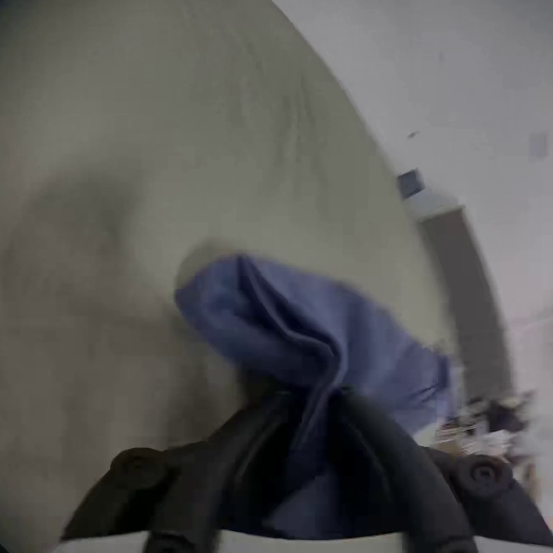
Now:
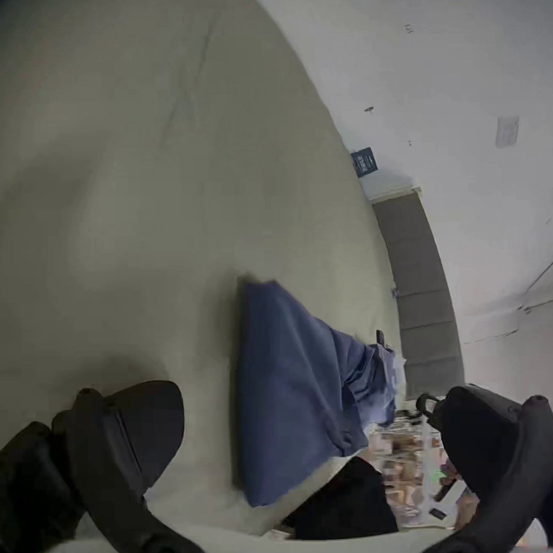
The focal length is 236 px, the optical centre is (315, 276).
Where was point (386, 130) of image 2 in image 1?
[428, 152]
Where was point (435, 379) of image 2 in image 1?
[487, 386]
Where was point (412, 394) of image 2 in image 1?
[466, 402]
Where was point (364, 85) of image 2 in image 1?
[404, 112]
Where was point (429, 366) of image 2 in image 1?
[481, 374]
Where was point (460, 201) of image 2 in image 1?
[504, 211]
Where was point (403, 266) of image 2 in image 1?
[454, 280]
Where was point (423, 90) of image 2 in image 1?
[457, 110]
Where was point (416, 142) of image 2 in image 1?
[457, 160]
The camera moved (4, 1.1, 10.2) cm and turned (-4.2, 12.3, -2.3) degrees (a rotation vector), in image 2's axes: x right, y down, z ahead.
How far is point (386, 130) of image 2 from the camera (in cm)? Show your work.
In image 1: (428, 152)
Lens distortion: too large to triangulate
Depth by eye ≈ 100.5 cm
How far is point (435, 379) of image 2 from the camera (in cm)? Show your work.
In image 1: (487, 386)
Lens distortion: too large to triangulate
Depth by eye ≈ 90.4 cm
